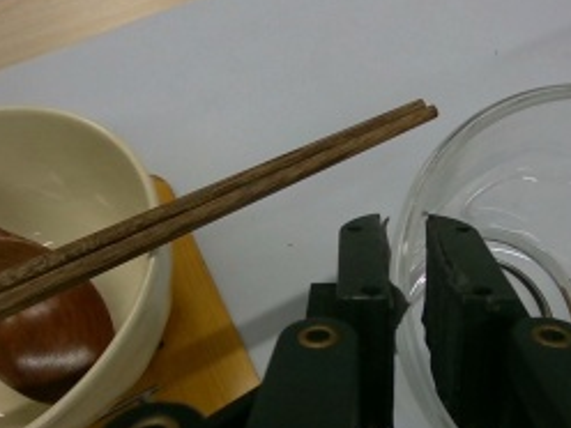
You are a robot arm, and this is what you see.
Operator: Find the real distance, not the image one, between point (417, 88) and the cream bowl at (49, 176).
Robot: about 17.9cm
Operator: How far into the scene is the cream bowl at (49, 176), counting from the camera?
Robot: about 21.2cm
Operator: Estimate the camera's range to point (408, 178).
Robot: about 23.6cm
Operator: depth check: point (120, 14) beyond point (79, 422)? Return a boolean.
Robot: true
